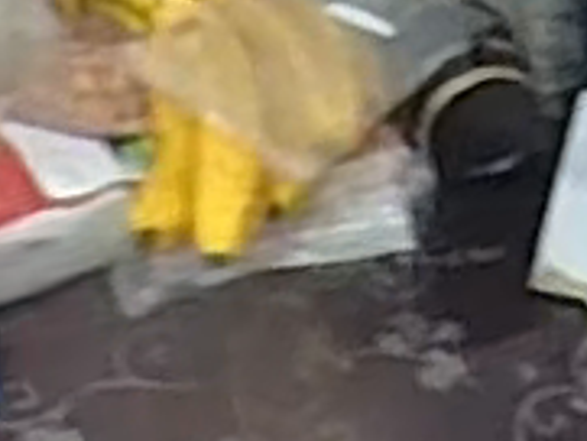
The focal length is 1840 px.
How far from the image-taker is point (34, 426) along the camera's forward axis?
875 millimetres

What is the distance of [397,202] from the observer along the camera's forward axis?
0.937 meters

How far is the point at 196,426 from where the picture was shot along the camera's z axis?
34.12 inches

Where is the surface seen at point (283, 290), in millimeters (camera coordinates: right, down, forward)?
(-5, 35, 929)

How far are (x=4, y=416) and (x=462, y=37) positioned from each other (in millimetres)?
287

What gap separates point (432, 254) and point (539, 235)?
0.055 m

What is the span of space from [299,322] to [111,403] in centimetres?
9.9

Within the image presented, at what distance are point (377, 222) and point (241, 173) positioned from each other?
0.100 meters

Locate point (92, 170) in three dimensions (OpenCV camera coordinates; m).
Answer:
(-0.102, -0.026, 0.948)

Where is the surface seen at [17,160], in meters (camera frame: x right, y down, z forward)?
(-0.139, -0.031, 0.948)

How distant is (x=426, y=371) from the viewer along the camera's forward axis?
874mm

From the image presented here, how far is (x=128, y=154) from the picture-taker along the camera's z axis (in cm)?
96.4

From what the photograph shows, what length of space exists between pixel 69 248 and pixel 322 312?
127 mm

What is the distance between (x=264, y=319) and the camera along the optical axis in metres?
0.914

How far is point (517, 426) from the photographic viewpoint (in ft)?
2.772

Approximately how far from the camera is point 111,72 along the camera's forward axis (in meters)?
0.967

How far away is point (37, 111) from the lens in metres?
0.974

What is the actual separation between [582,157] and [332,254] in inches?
5.54
